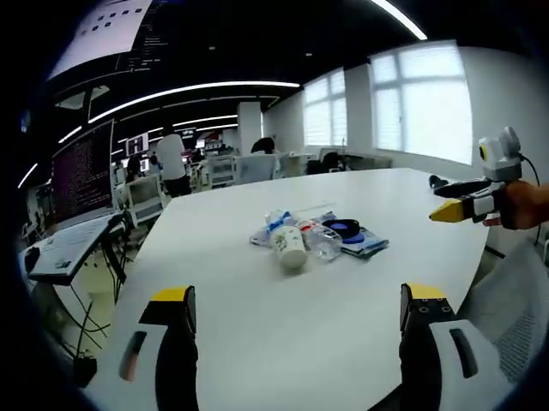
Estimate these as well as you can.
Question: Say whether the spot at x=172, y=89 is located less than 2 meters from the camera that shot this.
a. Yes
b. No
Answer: b. No

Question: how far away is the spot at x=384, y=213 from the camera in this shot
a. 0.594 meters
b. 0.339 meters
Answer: a. 0.594 meters

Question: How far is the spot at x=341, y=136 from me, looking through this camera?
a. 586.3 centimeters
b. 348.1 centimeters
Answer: b. 348.1 centimeters

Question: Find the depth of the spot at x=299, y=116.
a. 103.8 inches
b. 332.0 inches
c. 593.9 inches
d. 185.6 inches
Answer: d. 185.6 inches

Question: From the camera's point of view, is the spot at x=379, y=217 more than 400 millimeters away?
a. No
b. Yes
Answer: b. Yes

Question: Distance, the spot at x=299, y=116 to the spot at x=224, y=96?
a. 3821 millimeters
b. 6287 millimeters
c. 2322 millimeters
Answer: c. 2322 millimeters

